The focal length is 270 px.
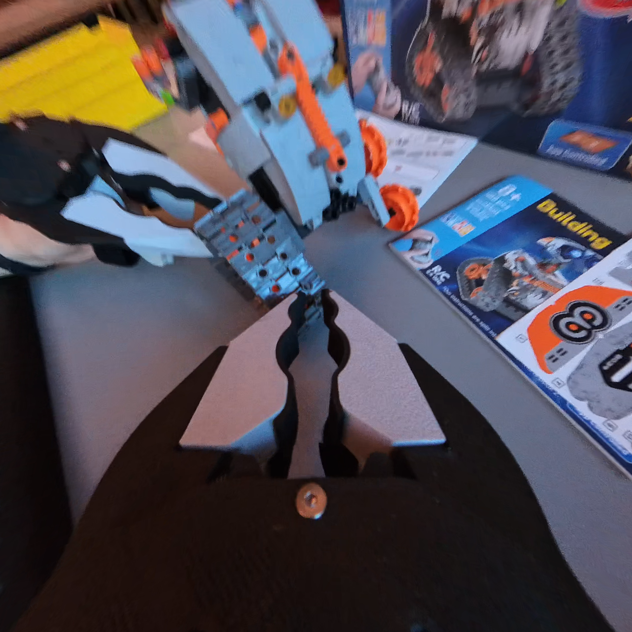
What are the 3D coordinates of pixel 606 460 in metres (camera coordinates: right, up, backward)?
(0.140, -0.070, -0.128)

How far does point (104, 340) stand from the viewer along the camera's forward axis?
233 millimetres

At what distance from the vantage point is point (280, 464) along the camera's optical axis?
0.510 feet

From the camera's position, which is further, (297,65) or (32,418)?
(32,418)

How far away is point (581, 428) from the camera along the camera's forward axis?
135mm

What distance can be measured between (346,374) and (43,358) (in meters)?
0.297

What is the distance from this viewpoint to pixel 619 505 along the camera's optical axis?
0.392 feet

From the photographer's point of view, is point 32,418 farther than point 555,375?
Yes

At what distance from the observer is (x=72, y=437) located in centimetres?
19.2

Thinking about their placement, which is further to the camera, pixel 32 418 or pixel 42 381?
pixel 42 381

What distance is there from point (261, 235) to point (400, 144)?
0.227 m

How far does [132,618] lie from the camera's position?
3.8cm

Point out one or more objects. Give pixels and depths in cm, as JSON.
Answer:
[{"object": "track", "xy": [253, 246], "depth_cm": 14.8}, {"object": "leaflet", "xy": [513, 260], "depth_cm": 18.7}]

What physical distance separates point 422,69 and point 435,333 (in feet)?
0.833

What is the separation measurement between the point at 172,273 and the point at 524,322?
0.288m

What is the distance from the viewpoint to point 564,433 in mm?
137

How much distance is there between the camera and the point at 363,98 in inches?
12.47

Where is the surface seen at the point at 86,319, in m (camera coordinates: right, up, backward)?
(-0.217, -0.003, -0.251)
